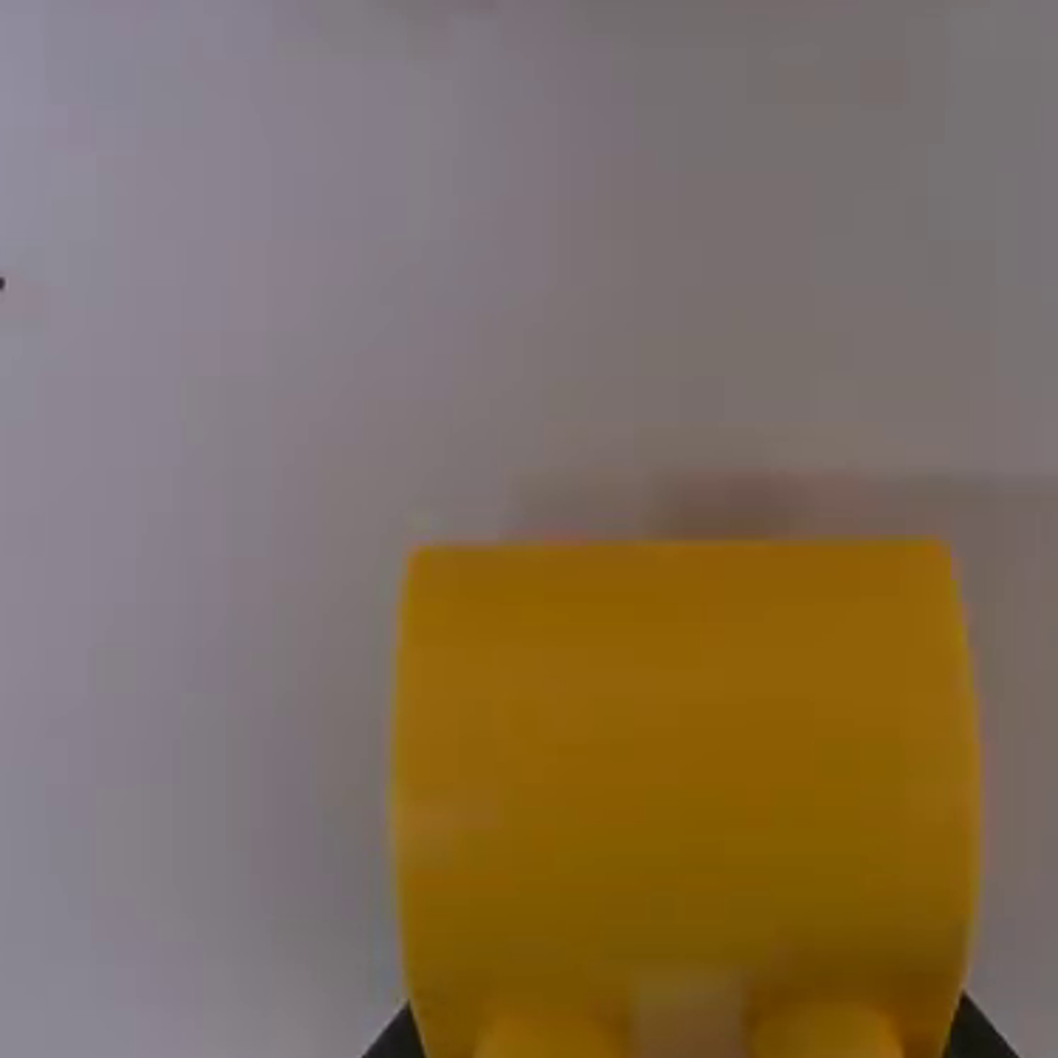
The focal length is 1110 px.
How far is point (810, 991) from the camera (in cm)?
6.6
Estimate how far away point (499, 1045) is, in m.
0.065
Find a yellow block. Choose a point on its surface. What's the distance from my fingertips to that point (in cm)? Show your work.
Where the fingertips would meet: at (690, 1022), depth ≈ 9.5 cm
Yellow block: at (688, 765), depth ≈ 6.3 cm
Forward = object depth − fingertip depth = 6.3 − 9.5 = -3.2 cm
Right of the fingertips ≈ 0.0 cm
Down from the fingertips ≈ -2.6 cm
Distance = √(forward² + right² + down²) = √((-3.2)² + 0.0² + (-2.6)²) = 4.1 cm
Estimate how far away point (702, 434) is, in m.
0.076
